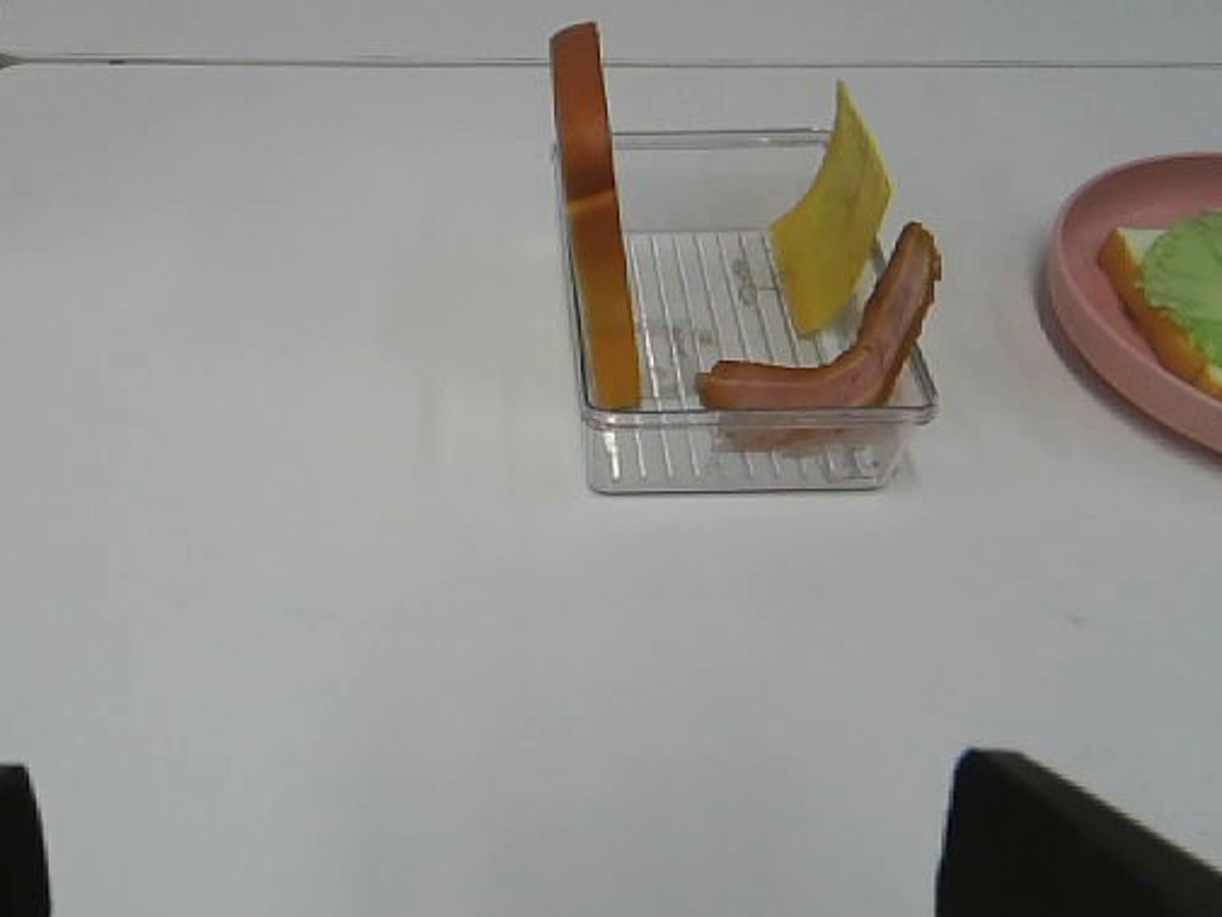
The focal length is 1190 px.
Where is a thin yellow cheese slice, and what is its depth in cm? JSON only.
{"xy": [826, 231], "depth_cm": 54.5}
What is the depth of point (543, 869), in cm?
37.5
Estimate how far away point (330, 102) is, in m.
0.669
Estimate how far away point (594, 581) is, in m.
0.453
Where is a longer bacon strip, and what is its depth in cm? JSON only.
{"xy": [860, 381], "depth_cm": 49.3}
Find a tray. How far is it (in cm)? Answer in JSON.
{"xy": [702, 194], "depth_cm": 58.2}
